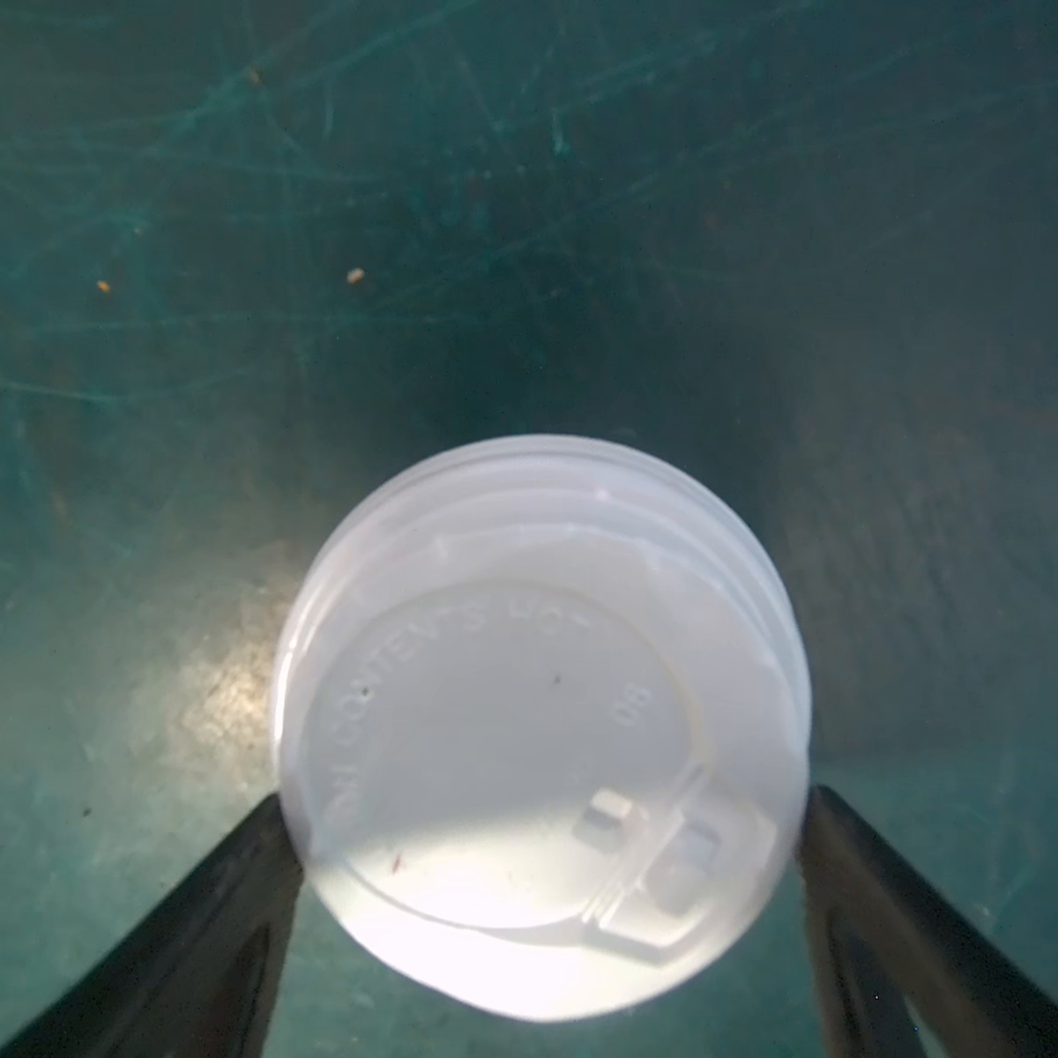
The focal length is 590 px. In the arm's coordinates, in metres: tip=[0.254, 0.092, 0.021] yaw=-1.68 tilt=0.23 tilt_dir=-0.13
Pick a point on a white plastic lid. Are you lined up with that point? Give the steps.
White plastic lid: pixel (542, 692)
Going straight down, the gripper lands at: (535, 844)
Gap right in the image ~ 0.000 m
Gap up in the image ~ 0.028 m
Image right, in the arm's axes = (cos(yaw), sin(yaw)) = (cos(-1.68), sin(-1.68)) = (-0.109, -0.994)
Image up, in the arm's axes = (-sin(yaw), cos(yaw)) = (0.994, -0.109)
Move = gap right * image right + gap up * image up = 0.000 * (-0.109, -0.994) + 0.028 * (0.994, -0.109) = (0.028, -0.003) m
Goal = tip + move = (0.254, 0.092) + (0.028, -0.003) = (0.282, 0.089) m
Length of the move = sqrt(0.028**2 + (-0.003)**2) = 0.028 m
Lined up (within 0.02 m)? 0.028 >= 0.02, so no
